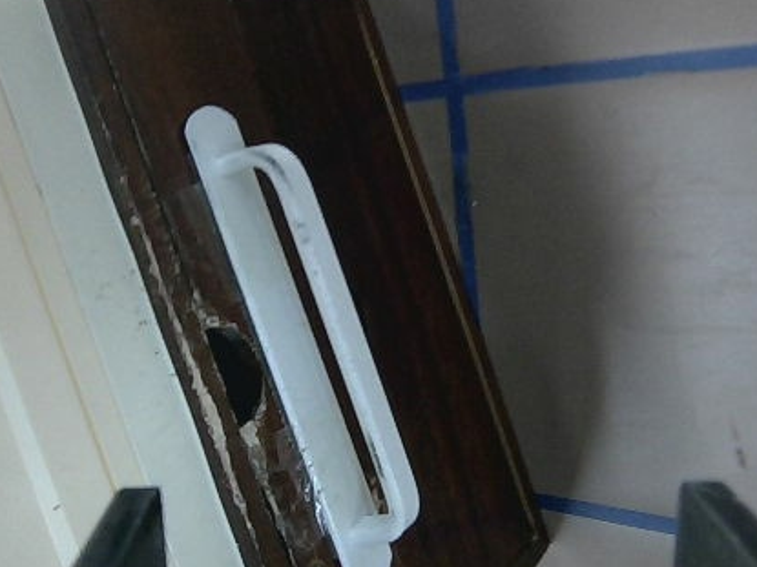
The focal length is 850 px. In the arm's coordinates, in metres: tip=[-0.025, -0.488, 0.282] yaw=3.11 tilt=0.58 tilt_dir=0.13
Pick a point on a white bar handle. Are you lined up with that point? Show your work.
White bar handle: pixel (362, 531)
Spot straight below the gripper: (739, 217)
Offset right in the image ≈ -0.097 m
Offset up in the image ≈ -0.107 m
Image right, in the arm's axes = (cos(yaw), sin(yaw)) = (cos(3.11), sin(3.11)) = (-1.000, 0.032)
Image up, in the arm's axes = (-sin(yaw), cos(yaw)) = (-0.032, -1.000)
Move = offset right × image right + offset up × image up = -0.097 × (-1.000, 0.032) + (-0.107) × (-0.032, -1.000) = (0.100, 0.104) m
Target = tip + move = (-0.025, -0.488) + (0.100, 0.104) = (0.075, -0.384) m
Length of the move = √(0.100² + 0.104²) = 0.144 m
Lined up (within 0.02 m)? 0.144 ≥ 0.02, so no
